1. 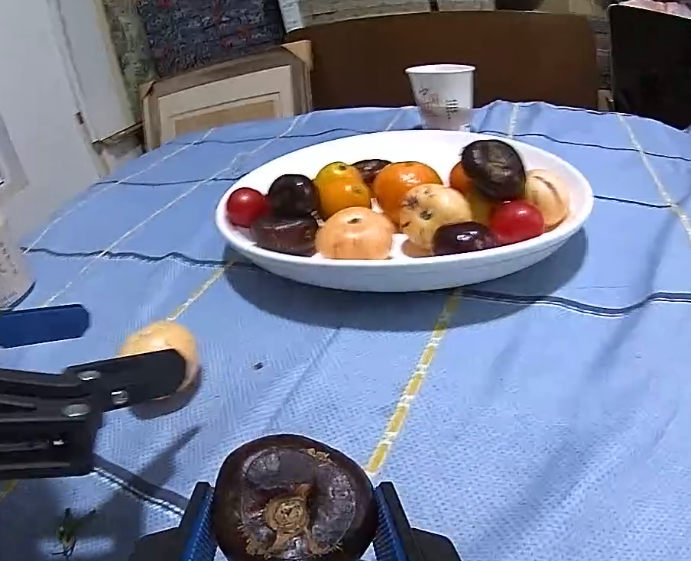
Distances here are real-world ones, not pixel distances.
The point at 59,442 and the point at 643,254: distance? Roughly 31.9 cm.
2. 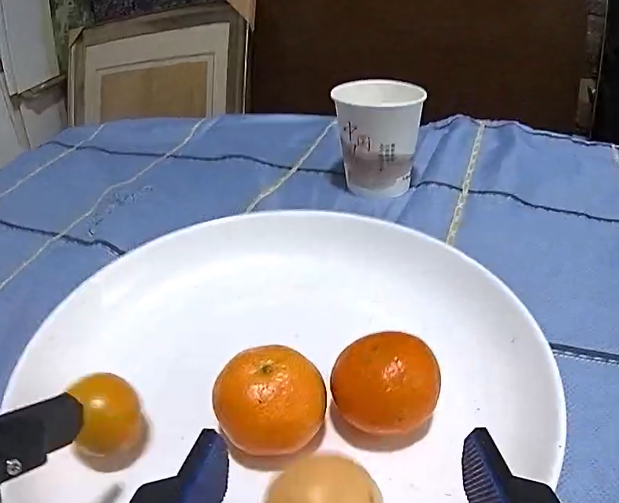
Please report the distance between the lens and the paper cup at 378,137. Roughly 35.3 cm.
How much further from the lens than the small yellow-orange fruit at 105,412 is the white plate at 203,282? Roughly 10.5 cm.
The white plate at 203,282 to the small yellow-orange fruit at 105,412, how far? Roughly 11.7 cm.
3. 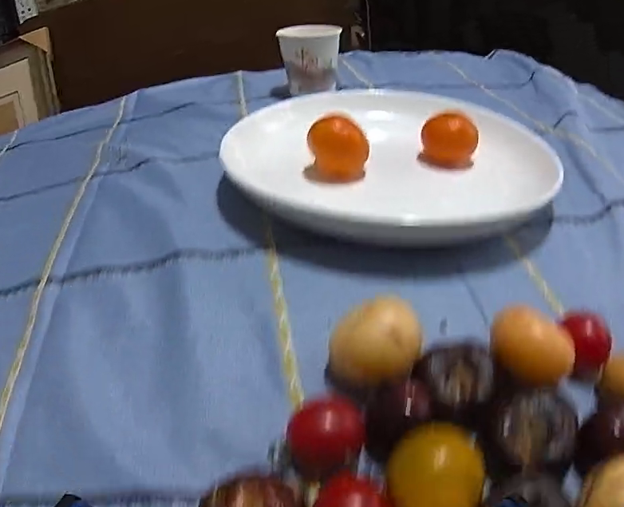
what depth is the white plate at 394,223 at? Roughly 26.5 cm.
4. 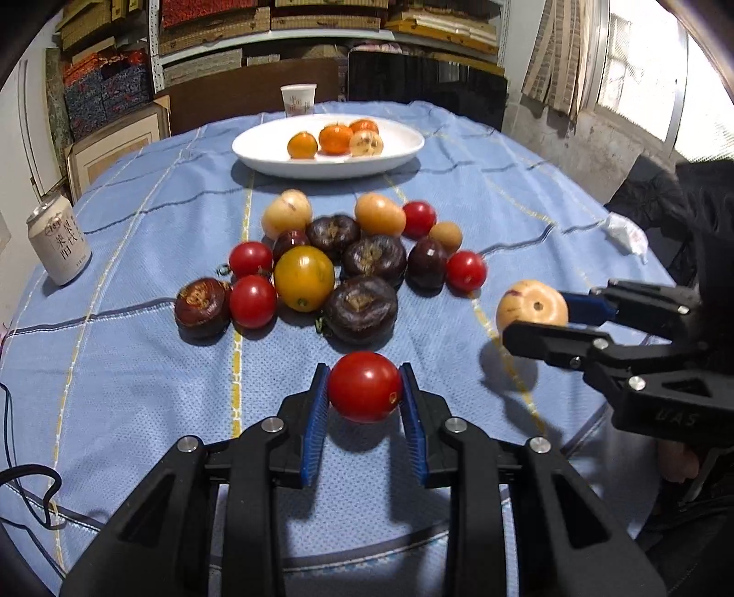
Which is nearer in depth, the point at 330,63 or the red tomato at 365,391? The red tomato at 365,391.
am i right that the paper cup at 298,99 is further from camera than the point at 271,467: Yes.
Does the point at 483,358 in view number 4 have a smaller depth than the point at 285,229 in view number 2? Yes.
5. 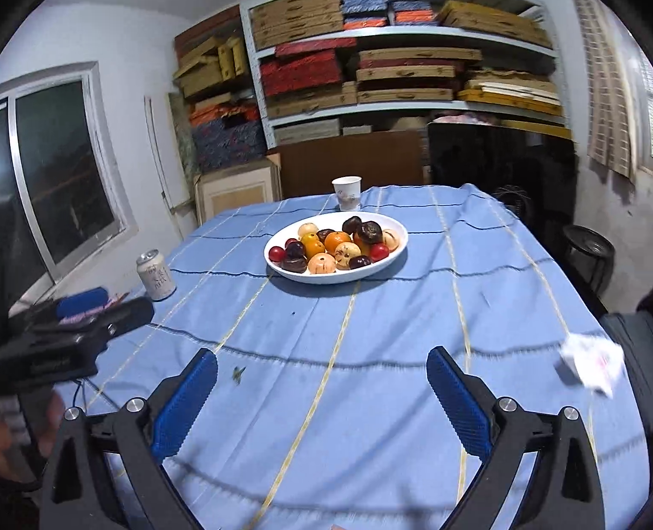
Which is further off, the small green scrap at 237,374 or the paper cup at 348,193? The paper cup.
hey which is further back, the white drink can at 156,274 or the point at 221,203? The point at 221,203.
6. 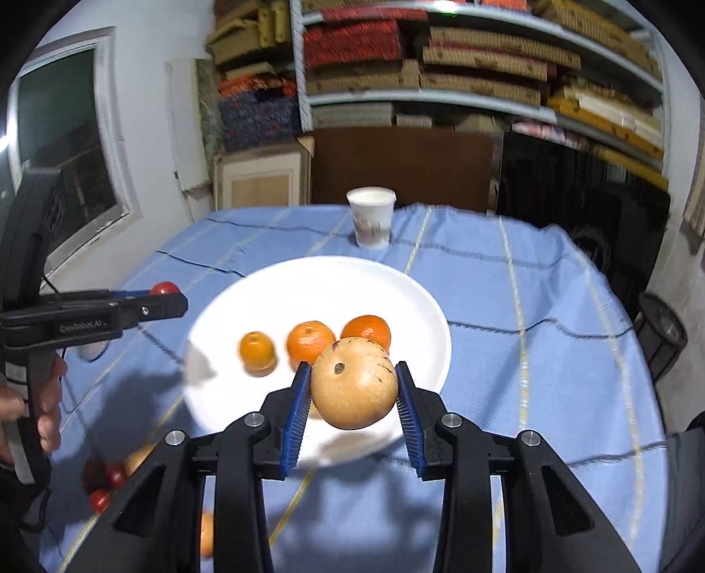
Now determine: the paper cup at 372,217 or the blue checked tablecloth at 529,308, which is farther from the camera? The paper cup.
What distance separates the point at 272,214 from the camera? Roughly 57.5 cm.
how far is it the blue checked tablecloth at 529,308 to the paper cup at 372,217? Roughly 25.4 cm.
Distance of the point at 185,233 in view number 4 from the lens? Roughly 22.5 cm.
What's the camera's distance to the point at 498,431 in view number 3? Roughly 17.5 cm.
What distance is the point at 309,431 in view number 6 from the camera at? Roughly 19.6 cm.
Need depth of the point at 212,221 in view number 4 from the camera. Roughly 23.8 cm.
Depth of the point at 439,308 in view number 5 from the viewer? Roughly 31.5 cm.
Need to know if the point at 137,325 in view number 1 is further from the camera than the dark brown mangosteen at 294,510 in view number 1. Yes.
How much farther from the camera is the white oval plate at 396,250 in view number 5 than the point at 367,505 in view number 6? 23.8 cm.
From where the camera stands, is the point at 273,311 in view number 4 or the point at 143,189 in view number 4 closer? The point at 273,311 in view number 4.
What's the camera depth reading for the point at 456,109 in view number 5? Roughly 113.6 cm.
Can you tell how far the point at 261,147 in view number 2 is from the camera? Roughly 48.4 cm.
